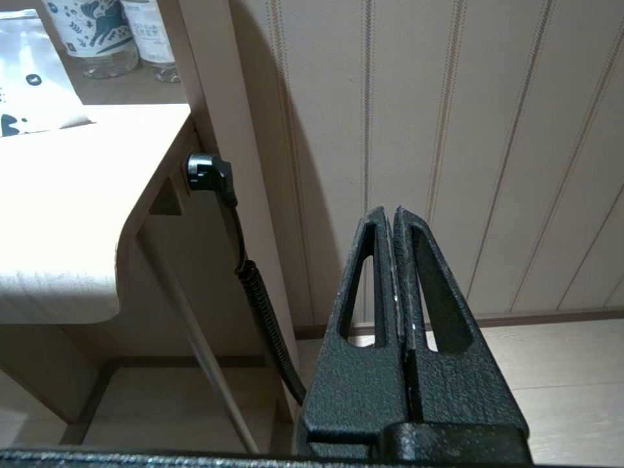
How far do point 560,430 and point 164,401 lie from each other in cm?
84.7

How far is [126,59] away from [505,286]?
2.272 feet

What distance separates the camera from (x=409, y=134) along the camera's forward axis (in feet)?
1.760

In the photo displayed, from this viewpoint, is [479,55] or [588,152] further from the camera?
[588,152]

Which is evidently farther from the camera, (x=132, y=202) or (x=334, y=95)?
(x=334, y=95)

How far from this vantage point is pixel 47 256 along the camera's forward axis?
300 millimetres

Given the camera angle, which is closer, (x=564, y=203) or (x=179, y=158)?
(x=179, y=158)

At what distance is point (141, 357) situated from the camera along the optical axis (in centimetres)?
99.2

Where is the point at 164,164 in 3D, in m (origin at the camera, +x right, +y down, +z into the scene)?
(-0.124, -0.059, 0.369)

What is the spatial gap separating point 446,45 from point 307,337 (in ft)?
2.168

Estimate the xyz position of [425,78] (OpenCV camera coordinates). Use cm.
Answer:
(13.4, -18.3, 48.1)

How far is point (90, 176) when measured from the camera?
13.69 inches

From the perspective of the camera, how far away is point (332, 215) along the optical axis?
65.3 cm

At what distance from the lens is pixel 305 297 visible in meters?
0.813

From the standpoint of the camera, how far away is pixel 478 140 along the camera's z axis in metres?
0.533

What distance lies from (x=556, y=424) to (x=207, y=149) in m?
0.787

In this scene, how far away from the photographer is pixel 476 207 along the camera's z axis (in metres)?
0.616

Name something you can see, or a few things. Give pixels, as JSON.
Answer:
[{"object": "black coiled cable", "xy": [262, 311]}]
